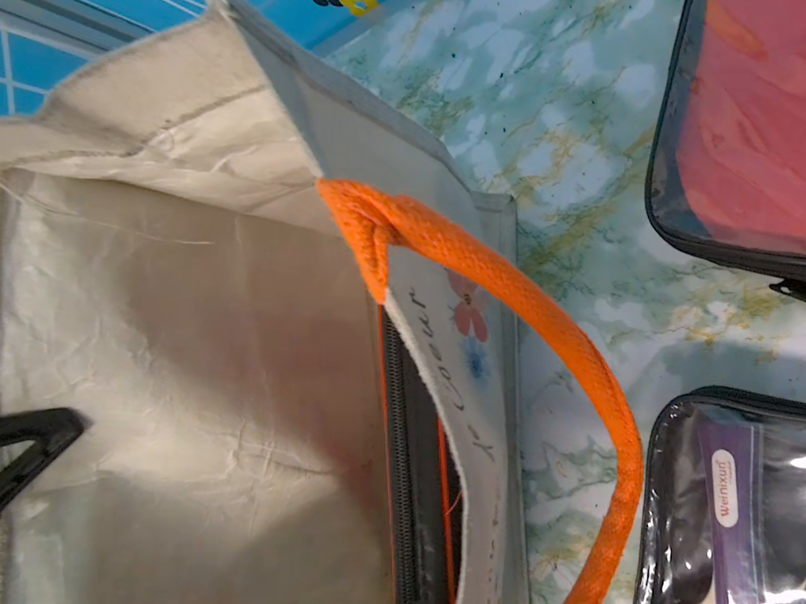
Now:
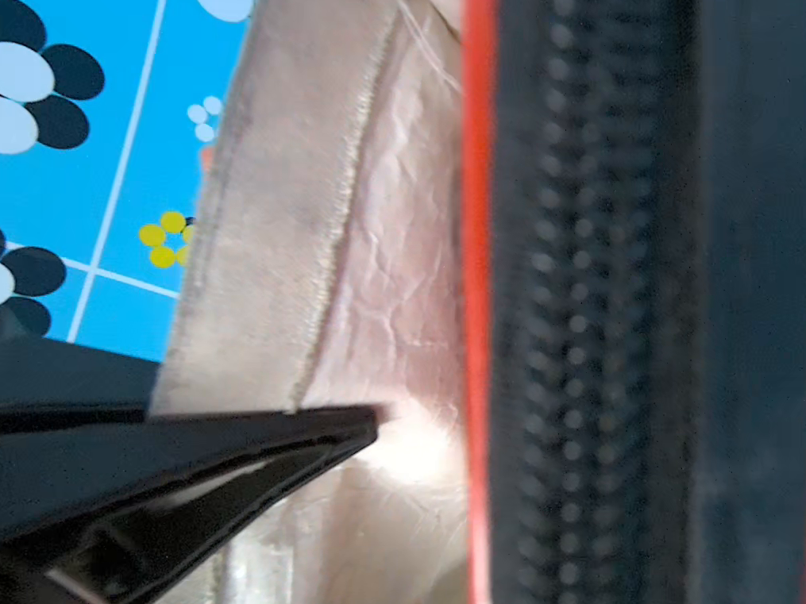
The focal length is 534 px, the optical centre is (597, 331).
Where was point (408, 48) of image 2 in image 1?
[20, 199]
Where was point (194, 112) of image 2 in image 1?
hidden
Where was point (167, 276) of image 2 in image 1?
hidden
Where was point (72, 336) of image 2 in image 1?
out of view
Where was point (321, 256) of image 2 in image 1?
out of view
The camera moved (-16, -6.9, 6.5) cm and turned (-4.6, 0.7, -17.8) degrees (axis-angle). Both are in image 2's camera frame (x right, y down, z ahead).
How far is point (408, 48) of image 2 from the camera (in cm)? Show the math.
Match in image 1: (20, 199)
Lens distortion: small, but non-square pixels can throw off triangulation
Estimated depth: about 14.0 cm
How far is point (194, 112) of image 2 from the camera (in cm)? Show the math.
Match in image 1: hidden, so can't triangulate
Estimated depth: about 45.0 cm
